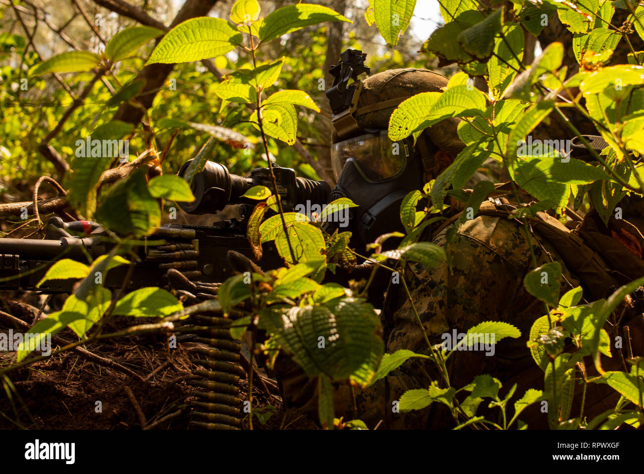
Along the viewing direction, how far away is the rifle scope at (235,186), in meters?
1.361 m
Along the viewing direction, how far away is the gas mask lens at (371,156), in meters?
1.505 m
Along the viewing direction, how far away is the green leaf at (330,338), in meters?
0.790 m
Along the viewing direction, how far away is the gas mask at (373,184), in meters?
1.487 m
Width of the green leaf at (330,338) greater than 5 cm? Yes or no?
Yes
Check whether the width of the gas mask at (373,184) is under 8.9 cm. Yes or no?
No
